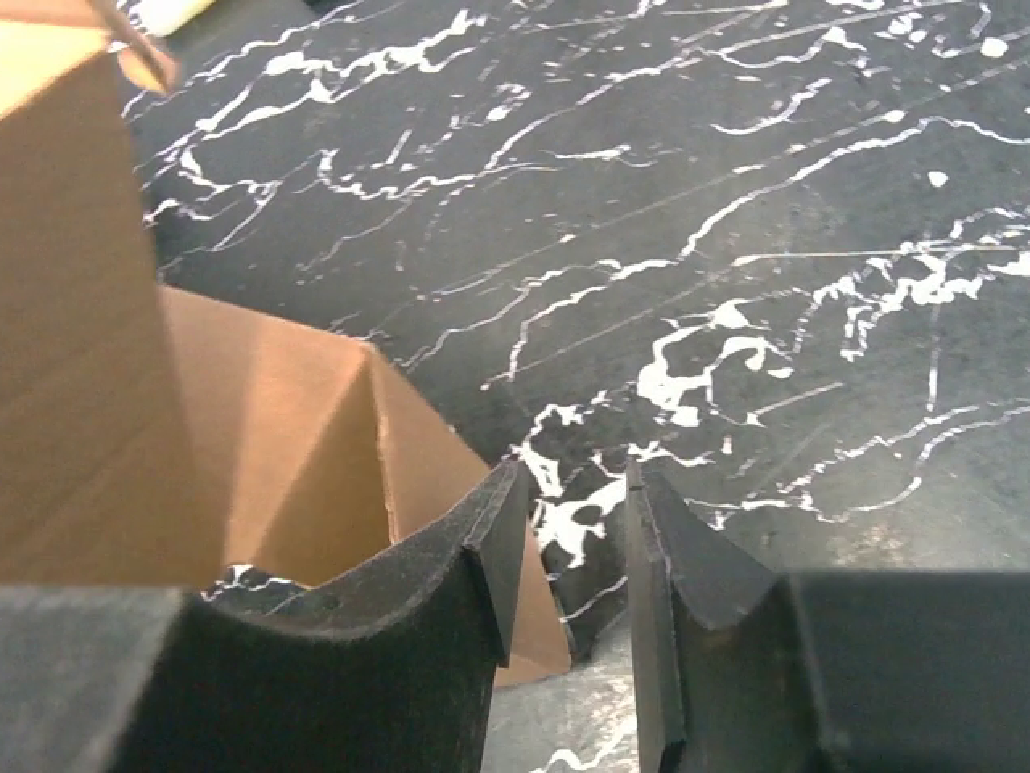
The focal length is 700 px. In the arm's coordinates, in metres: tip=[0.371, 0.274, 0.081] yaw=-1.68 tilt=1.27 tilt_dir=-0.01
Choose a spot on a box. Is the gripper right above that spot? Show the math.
Box: at (173, 435)
Where the gripper would land: (642, 528)
Gap right in the picture ≈ -0.052 m
Gap up in the picture ≈ -0.002 m
Picture right, in the arm's axes = (cos(yaw), sin(yaw)) = (cos(-1.68), sin(-1.68)) = (-0.109, -0.994)
Picture up, in the arm's axes = (-sin(yaw), cos(yaw)) = (0.994, -0.109)
Move = gap right · picture right + gap up · picture up = -0.052 · (-0.109, -0.994) + (-0.002) · (0.994, -0.109) = (0.004, 0.052) m
Target = tip + move = (0.371, 0.274) + (0.004, 0.052) = (0.375, 0.326) m
Distance to move = √(0.004² + 0.052²) = 0.052 m
Lined up (within 0.02 m)? 0.052 ≥ 0.02, so no
